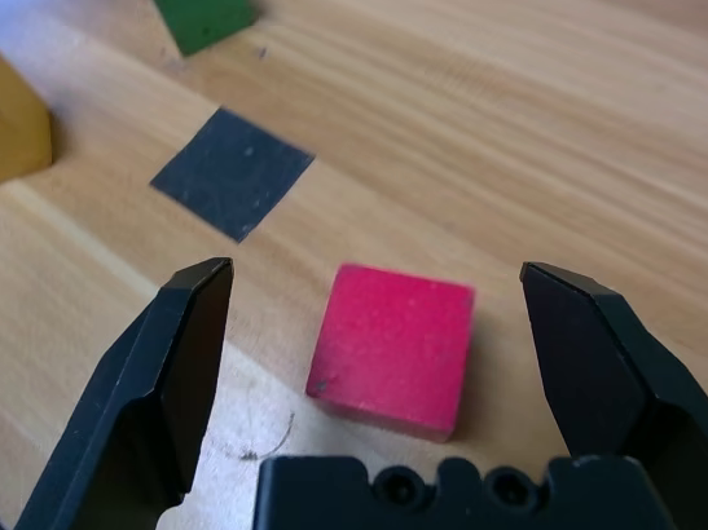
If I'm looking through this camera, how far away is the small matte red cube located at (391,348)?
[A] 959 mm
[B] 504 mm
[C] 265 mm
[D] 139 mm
D
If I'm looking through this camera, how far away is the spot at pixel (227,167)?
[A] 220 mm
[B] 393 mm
A
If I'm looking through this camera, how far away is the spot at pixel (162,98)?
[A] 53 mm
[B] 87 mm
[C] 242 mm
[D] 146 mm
C
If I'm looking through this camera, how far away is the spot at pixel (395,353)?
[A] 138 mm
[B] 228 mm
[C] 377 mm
A
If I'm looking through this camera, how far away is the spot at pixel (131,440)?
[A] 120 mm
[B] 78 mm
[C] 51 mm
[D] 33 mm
B
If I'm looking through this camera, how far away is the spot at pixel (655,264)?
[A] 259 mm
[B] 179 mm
B
